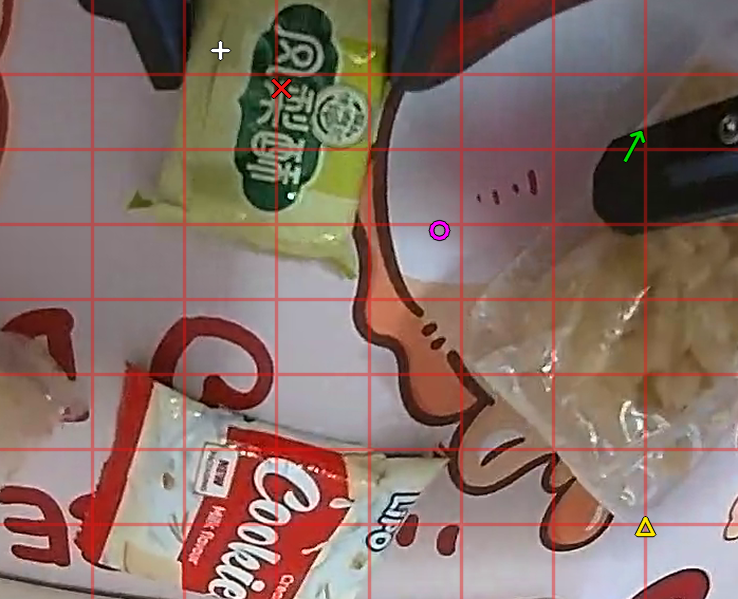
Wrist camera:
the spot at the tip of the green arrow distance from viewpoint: 11.1 centimeters
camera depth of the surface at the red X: 10.9 centimeters
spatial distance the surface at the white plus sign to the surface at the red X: 1.3 centimeters
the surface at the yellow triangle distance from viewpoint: 20.4 centimeters
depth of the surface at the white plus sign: 10.5 centimeters
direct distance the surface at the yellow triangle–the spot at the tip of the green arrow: 15.2 centimeters
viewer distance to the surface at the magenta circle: 14.5 centimeters
